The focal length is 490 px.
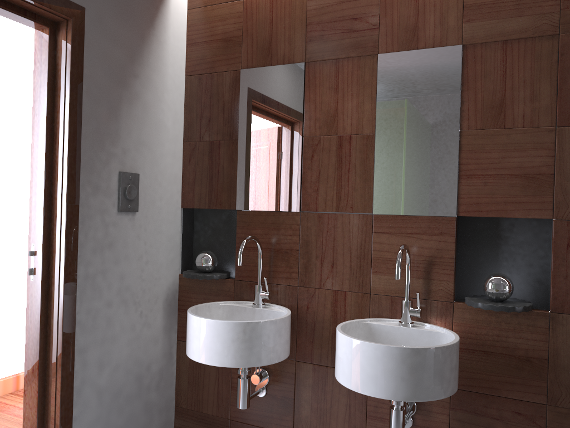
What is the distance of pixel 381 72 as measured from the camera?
195cm

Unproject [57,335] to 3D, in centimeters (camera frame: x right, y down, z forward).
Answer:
(-82, 44, 179)

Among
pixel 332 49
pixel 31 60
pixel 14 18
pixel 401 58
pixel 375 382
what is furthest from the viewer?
pixel 31 60

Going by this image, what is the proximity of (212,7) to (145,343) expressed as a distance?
1.57 metres

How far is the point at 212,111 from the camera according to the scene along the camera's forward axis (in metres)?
2.30

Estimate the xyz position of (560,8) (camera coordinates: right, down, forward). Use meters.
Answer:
(0.95, -0.70, 1.69)

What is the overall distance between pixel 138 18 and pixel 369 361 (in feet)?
5.40

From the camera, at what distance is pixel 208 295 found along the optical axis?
2.30 metres

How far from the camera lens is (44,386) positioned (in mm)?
1808

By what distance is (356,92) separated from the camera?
2.00 metres

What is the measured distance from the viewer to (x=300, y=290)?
2.10 meters

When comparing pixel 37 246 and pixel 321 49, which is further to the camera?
pixel 321 49

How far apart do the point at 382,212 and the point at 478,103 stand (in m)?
0.53

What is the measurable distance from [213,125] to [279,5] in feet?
1.98

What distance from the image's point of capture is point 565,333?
1674mm

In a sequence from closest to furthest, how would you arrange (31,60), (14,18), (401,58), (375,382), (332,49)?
(375,382)
(14,18)
(401,58)
(332,49)
(31,60)

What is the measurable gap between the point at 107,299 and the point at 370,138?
1.23 m

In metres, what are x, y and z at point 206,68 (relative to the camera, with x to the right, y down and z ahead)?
(-0.37, -0.68, 2.32)

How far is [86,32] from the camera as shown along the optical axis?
184cm

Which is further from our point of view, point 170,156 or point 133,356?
point 170,156

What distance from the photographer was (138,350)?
2.14 meters

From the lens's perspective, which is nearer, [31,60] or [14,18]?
[14,18]

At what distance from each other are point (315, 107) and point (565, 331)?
4.09 ft
